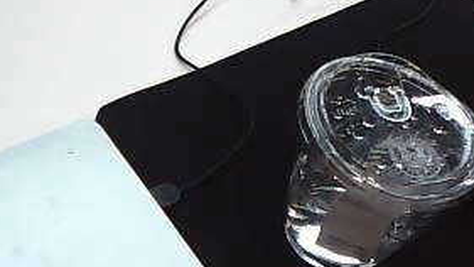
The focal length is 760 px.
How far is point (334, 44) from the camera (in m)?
0.588
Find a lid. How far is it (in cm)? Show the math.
Pixel: (398, 134)
Endpoints: (317, 71), (470, 190)
Apparent span = sqrt((470 - 317)^2 + (190 - 71)^2) = 194 px
Actual span ≈ 9.4 cm
Distance = focal length * actual span / apparent span = 760 * 9.4 / 194 = 36.8 cm
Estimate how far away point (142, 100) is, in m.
0.511
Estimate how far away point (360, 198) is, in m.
0.376
